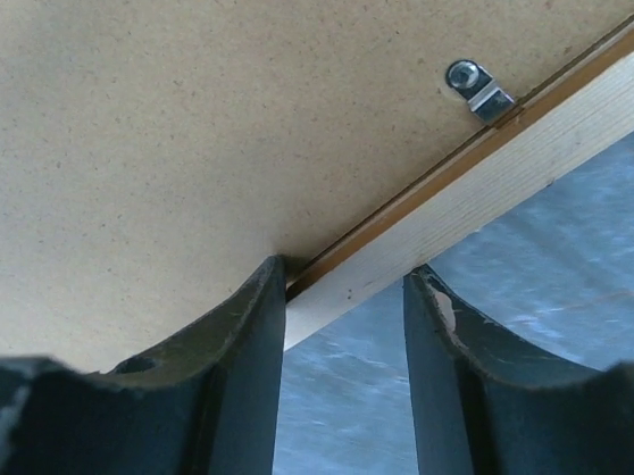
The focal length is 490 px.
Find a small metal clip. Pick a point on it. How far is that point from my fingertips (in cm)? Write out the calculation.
Where the fingertips would meet: pixel (346, 265), depth ≈ 14.9 cm
Small metal clip: pixel (470, 80), depth ≈ 11.3 cm
Forward = object depth - fingertip depth = 11.3 - 14.9 = -3.6 cm
Right of the fingertips ≈ 2.9 cm
Down from the fingertips ≈ -4.7 cm
Straight-line distance = sqrt(forward^2 + right^2 + down^2) = sqrt((-3.6)^2 + 2.9^2 + (-4.7)^2) = 6.6 cm
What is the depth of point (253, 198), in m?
0.142
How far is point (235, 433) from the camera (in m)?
0.073
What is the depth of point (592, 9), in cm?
10.0
